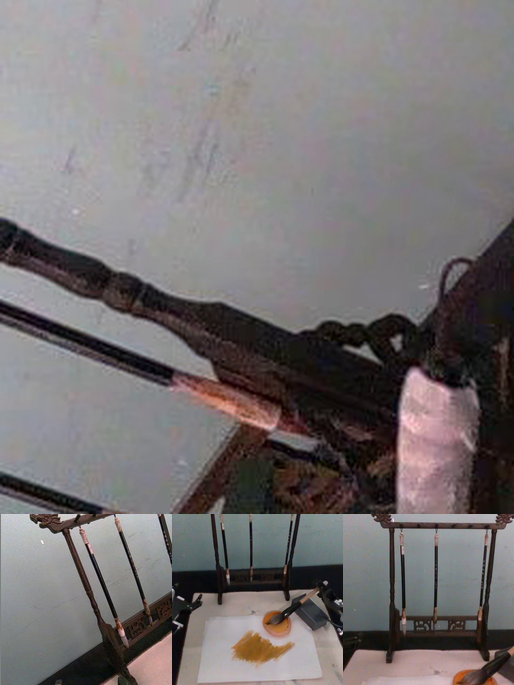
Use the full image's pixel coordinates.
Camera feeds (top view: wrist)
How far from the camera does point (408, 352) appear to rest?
0.999 ft

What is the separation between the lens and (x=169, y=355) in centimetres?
58.8

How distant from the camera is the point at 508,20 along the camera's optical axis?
351 mm

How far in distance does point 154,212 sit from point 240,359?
0.221 metres

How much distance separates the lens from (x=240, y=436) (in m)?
0.324

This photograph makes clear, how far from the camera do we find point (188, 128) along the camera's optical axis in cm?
43.8

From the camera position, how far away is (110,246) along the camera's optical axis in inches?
20.36

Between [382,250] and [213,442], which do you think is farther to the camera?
[213,442]

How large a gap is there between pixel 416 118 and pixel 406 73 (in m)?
0.026

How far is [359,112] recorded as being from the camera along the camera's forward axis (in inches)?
15.95

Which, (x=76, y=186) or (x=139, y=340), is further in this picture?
(x=139, y=340)

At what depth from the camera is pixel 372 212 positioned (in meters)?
0.451

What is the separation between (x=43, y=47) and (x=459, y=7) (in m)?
0.199

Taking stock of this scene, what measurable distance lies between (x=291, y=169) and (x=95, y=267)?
187 mm

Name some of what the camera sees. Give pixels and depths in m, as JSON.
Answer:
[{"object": "pale end cap", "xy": [437, 448], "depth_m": 0.148}]

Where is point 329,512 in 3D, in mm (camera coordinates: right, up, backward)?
(31, -106, -352)

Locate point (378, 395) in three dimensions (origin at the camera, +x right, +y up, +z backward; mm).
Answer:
(42, -47, -286)

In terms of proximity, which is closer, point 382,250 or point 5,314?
point 5,314
